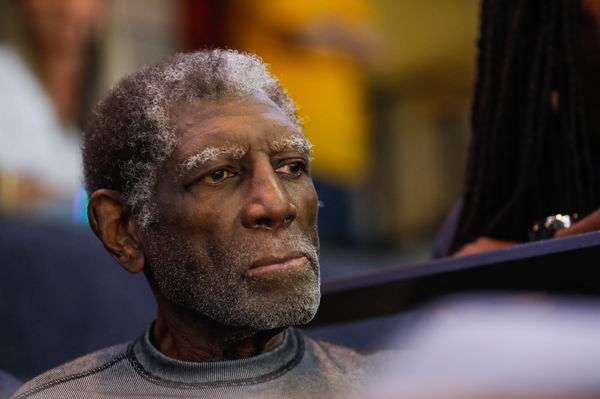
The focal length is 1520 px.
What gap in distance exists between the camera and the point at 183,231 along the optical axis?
255cm

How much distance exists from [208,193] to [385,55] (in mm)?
7800

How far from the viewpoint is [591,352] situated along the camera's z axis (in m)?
0.96

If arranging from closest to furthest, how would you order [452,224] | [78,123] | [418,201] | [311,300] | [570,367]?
[570,367] < [311,300] < [452,224] < [78,123] < [418,201]

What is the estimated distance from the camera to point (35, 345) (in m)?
4.31

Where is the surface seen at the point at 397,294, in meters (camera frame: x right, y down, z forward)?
(0.20, 0.20, 3.17)

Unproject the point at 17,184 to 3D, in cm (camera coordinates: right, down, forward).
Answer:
(-115, -6, 616)

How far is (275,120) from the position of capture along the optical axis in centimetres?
263

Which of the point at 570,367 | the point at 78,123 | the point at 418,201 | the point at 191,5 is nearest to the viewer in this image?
the point at 570,367

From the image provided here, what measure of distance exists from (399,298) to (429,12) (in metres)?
7.59

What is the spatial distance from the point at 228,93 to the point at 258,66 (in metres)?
0.18

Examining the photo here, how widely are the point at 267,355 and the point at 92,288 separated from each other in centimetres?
207

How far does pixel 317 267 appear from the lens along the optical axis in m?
2.53

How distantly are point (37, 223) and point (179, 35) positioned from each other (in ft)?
11.6

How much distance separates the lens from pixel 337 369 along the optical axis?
272 centimetres

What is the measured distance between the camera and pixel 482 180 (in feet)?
10.8

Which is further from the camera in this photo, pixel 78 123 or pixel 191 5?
pixel 191 5

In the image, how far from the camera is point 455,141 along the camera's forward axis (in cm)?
1050

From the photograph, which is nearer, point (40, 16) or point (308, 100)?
point (40, 16)

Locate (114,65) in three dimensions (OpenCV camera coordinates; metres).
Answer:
(-0.92, -0.66, 7.48)

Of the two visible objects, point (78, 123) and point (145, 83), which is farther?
point (78, 123)

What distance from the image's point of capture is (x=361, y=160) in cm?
989

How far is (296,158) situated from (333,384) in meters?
0.40
